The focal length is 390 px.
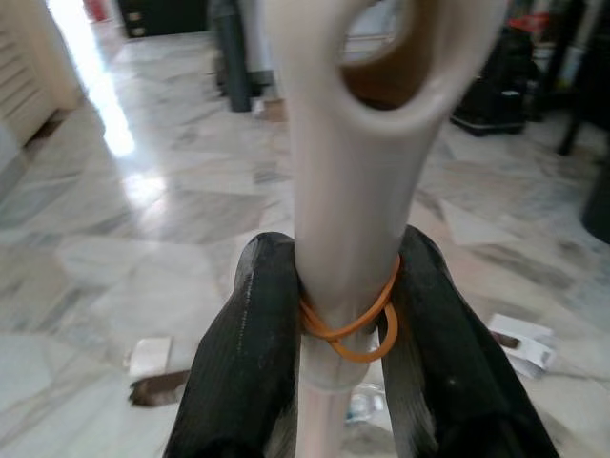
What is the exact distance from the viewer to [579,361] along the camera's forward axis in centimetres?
87.7

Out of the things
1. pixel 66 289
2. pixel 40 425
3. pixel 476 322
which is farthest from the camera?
pixel 66 289

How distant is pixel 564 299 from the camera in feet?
3.294

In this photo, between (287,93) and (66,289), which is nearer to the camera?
(287,93)

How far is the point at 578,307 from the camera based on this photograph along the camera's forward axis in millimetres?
982

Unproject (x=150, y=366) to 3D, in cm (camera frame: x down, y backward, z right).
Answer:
(32.1, -89.0, -35.8)

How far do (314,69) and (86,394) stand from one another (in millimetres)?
1016

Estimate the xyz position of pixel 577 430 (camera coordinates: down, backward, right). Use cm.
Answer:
(41.0, -78.0, 54.6)

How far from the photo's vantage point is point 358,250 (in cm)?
6.7

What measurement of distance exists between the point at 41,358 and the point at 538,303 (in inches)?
48.76

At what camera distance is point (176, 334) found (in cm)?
96.6

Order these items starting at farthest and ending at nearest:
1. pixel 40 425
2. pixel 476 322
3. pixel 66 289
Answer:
1. pixel 66 289
2. pixel 40 425
3. pixel 476 322

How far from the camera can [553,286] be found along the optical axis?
1.036 metres

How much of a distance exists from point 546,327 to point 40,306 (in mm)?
1312

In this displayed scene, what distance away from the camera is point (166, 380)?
834 millimetres

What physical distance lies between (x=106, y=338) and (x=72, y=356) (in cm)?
7.8

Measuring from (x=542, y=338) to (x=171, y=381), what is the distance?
2.700ft

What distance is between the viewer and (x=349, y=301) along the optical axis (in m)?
0.074

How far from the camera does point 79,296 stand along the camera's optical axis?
107.8 centimetres

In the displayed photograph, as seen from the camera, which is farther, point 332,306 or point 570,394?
point 570,394

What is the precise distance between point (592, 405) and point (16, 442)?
119.7 cm

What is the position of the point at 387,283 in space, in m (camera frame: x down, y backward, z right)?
(0.011, -0.075, 0.016)
